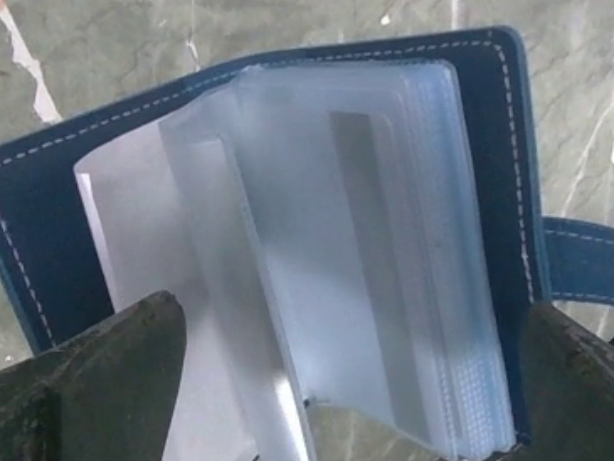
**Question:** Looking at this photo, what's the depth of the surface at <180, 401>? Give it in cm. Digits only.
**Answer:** 15.9

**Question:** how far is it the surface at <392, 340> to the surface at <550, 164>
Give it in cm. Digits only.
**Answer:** 11.7

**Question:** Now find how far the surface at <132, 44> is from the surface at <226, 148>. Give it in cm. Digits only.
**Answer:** 4.5

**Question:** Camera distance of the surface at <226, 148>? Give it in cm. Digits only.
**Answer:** 15.5

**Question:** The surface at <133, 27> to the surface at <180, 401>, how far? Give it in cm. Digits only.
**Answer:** 8.9

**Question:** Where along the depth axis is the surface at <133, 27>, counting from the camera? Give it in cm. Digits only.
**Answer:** 17.9

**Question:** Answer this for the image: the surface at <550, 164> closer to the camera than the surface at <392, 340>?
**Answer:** No

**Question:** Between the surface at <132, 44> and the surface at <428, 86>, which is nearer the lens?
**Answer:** surface at <428, 86>

